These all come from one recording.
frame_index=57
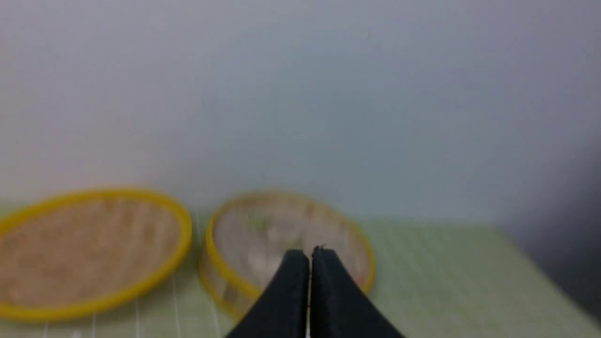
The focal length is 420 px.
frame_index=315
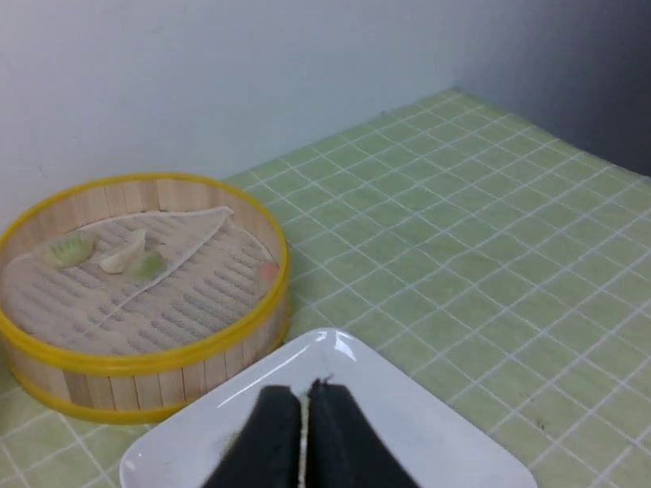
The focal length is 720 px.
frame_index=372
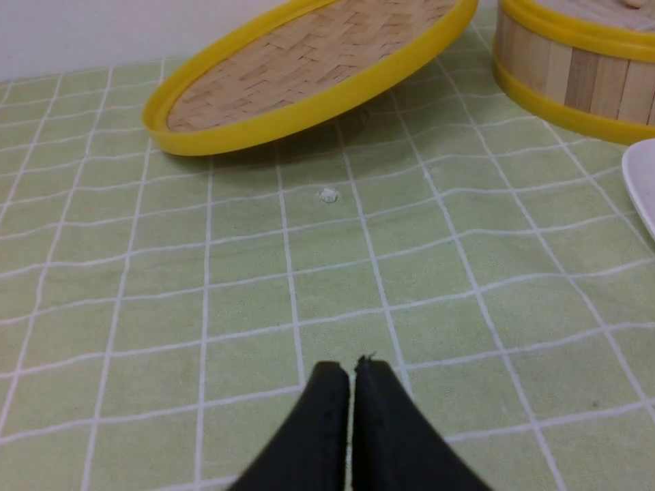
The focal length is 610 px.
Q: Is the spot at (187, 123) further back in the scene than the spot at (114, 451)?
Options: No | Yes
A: Yes
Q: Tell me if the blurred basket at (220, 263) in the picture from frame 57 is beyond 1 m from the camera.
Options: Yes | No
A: No
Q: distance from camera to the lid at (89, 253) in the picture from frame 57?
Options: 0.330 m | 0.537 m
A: 0.537 m
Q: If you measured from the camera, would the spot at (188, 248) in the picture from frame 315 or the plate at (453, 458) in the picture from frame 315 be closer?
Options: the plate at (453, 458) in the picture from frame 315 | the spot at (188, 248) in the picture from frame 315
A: the plate at (453, 458) in the picture from frame 315
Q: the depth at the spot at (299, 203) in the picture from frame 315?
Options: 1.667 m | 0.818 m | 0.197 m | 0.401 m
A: 0.818 m
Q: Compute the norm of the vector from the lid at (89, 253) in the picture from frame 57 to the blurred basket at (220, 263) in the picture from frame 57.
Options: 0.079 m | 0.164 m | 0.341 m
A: 0.164 m
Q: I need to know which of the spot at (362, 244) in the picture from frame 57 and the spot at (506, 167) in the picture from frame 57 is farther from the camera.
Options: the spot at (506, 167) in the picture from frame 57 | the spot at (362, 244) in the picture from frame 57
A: the spot at (506, 167) in the picture from frame 57
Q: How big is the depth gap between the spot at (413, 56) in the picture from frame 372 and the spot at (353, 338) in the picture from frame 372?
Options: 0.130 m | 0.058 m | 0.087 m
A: 0.058 m
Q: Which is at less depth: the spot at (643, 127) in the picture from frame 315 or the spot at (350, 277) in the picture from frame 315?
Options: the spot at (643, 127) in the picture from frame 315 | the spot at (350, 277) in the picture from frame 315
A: the spot at (350, 277) in the picture from frame 315
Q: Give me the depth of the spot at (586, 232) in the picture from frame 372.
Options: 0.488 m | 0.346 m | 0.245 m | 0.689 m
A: 0.346 m
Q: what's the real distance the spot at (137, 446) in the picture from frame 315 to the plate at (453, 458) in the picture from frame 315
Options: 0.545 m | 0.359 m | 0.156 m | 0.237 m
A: 0.237 m
